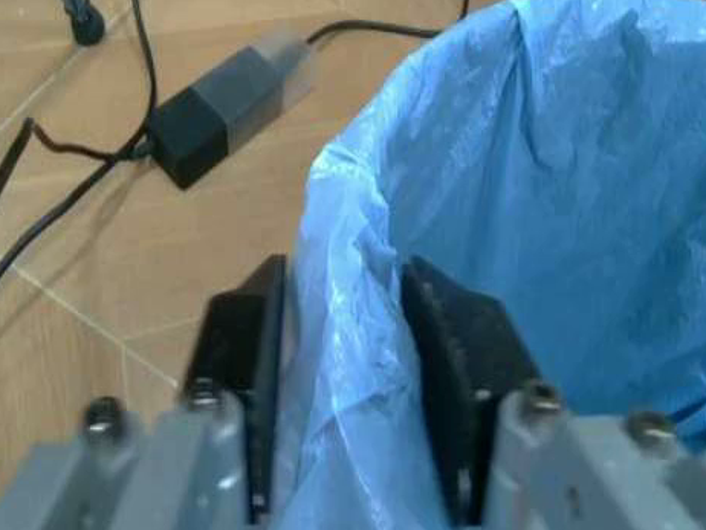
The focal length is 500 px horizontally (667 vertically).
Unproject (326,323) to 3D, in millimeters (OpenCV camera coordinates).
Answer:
(-6, 9, 101)

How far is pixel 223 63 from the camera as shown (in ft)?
1.50

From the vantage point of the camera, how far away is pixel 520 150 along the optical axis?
181 mm

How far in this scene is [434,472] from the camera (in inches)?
4.14

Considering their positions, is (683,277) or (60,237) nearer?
(683,277)

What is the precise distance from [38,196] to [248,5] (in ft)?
0.92

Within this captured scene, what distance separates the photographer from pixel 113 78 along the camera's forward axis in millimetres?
464

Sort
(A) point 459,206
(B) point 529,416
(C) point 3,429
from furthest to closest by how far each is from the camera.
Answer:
(C) point 3,429
(A) point 459,206
(B) point 529,416

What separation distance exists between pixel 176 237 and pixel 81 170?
101mm

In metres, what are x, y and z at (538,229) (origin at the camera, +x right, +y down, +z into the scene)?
(0.072, -0.010, 0.200)

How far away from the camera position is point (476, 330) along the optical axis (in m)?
0.10

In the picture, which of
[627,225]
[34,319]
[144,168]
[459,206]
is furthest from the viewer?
[144,168]

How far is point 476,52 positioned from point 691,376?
0.510 ft

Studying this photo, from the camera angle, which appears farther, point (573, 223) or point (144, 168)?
point (144, 168)

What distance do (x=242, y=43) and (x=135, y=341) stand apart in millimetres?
282

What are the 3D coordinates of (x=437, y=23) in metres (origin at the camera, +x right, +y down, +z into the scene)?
(0.098, -0.212, 0.596)

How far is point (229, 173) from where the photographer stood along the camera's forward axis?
1.426 ft

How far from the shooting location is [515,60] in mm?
162

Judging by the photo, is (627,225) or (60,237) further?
(60,237)

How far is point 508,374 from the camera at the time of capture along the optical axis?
9.6 cm

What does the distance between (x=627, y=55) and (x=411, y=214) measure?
80 mm

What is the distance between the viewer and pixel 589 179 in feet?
0.63

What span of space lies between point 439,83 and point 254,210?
0.30 m
